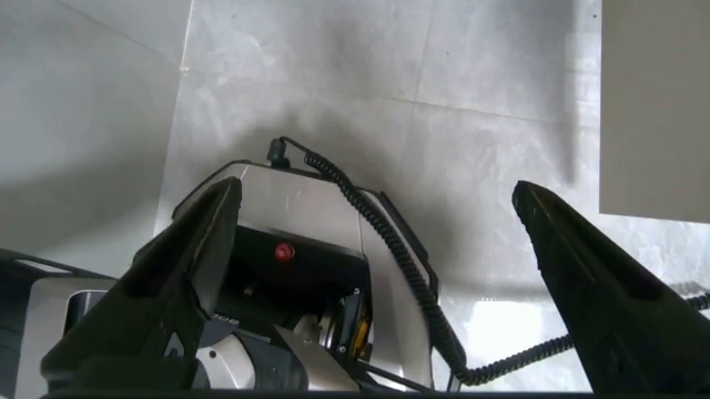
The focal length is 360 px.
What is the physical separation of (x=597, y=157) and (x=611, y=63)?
0.25 metres

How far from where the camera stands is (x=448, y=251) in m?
0.75

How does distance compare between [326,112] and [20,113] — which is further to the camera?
[326,112]

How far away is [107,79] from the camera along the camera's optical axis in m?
0.70

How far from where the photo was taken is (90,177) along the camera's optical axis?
0.70m

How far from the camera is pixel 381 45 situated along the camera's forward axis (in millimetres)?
787

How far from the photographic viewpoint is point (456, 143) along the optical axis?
29.20 inches

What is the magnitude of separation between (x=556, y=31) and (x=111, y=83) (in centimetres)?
88.0

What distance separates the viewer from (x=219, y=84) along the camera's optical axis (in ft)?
2.85

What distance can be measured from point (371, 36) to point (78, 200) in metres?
0.68

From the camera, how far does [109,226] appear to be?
76.4 centimetres

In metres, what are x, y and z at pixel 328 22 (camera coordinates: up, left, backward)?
(0.398, 0.052, -0.812)

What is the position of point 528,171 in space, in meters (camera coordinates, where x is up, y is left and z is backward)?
(0.056, -0.344, -0.706)

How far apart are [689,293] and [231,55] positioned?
3.481ft

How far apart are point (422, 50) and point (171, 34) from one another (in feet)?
1.85

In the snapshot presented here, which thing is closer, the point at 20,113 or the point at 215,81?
the point at 20,113

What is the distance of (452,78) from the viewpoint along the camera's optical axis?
2.463ft

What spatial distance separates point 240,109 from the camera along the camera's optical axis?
0.85 m

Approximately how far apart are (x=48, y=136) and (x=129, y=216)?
24.0cm

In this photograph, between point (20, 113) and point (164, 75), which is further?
point (164, 75)

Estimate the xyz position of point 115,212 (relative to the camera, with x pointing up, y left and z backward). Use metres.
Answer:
(-0.026, 0.504, -0.772)
